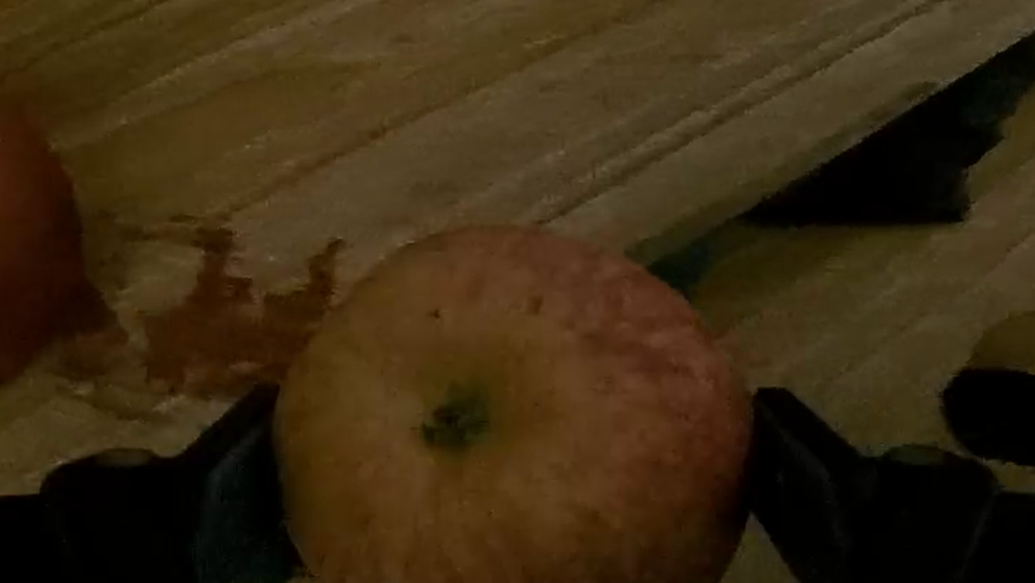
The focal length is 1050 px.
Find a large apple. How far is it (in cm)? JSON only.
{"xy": [514, 429], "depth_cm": 11.8}
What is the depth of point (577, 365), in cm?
12.1
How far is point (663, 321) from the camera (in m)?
0.129
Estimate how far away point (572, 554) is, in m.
0.112
